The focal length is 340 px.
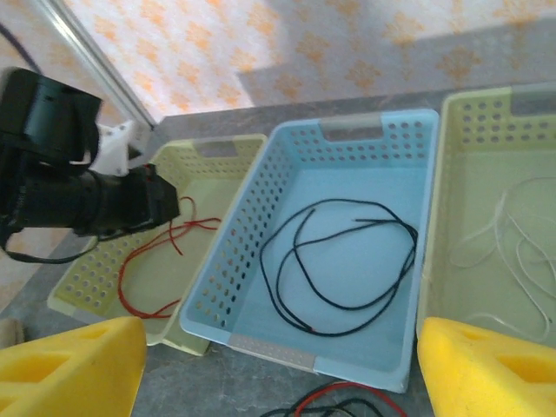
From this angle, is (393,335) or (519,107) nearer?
(393,335)

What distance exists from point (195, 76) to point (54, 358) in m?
0.713

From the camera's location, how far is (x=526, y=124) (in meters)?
0.370

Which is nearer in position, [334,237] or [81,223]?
[81,223]

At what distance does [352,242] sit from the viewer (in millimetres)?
401

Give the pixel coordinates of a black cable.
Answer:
[360,308]

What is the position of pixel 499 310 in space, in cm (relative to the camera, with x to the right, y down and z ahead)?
(19.3, 9.3, 29.8)

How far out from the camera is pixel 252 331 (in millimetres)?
375

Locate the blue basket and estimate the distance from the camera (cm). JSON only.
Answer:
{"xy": [253, 208], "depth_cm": 42.6}

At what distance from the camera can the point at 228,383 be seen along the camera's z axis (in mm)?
351

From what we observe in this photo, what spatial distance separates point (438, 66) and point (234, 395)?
0.517m

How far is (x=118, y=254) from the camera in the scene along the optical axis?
1.619ft

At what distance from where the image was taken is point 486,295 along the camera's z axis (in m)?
0.309

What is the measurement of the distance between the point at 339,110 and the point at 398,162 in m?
0.190

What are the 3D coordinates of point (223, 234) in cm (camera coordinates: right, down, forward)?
(-6.4, 3.2, 37.4)

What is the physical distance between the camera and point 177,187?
58.4 centimetres

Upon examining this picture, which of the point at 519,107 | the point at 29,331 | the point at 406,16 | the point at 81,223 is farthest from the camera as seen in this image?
the point at 29,331

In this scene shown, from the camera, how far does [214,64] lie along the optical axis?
661 millimetres

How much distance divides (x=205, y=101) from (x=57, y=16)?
32.5 centimetres
